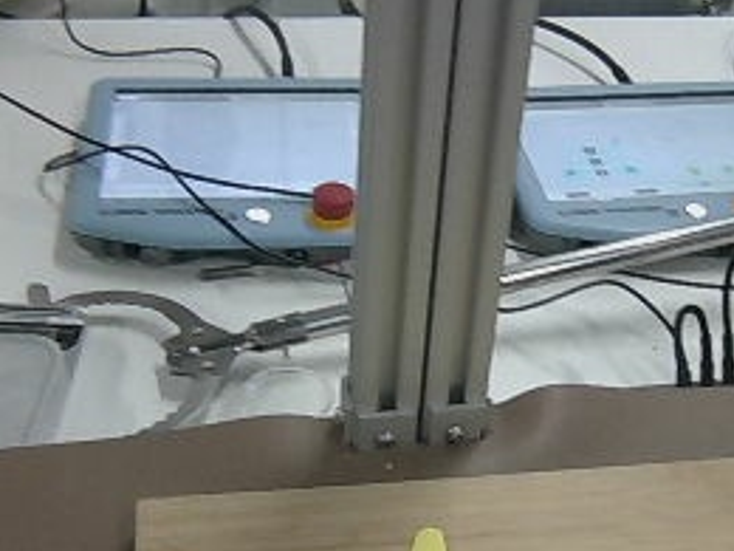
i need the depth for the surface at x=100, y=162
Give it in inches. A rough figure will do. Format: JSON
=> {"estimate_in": 41}
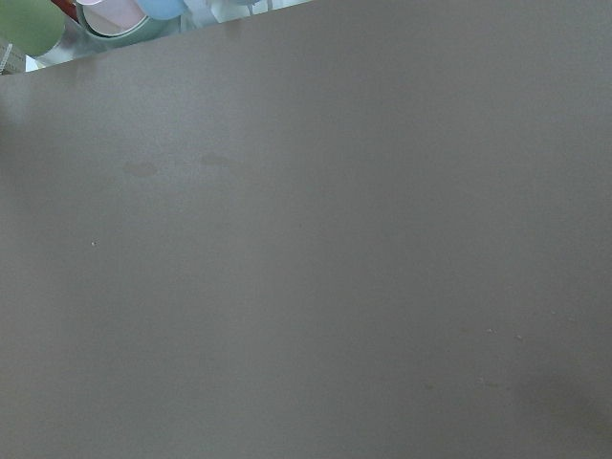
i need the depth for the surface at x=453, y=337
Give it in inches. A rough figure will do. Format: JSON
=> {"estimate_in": 14}
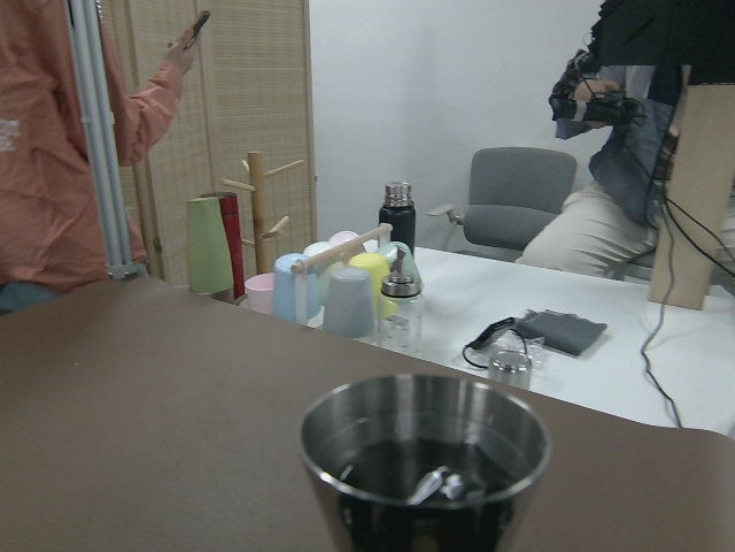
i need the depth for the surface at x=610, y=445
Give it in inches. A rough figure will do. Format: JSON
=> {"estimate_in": 19}
